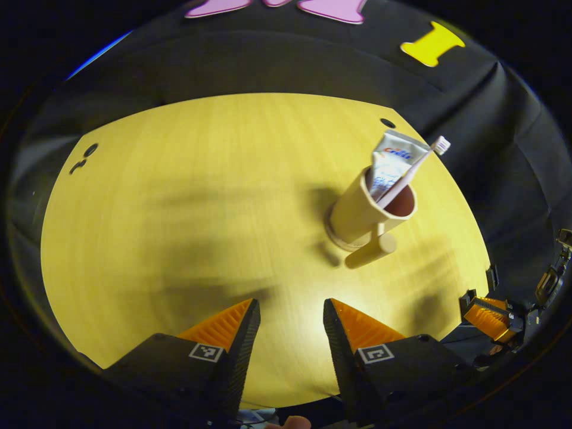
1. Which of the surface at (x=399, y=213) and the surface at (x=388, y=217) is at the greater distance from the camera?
surface at (x=399, y=213)
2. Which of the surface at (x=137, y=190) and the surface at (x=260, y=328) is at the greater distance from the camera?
surface at (x=137, y=190)
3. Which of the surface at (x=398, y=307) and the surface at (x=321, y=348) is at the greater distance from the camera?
surface at (x=398, y=307)
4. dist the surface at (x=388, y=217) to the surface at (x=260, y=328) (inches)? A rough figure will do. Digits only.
8
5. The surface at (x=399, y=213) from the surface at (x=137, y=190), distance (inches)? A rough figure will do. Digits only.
15
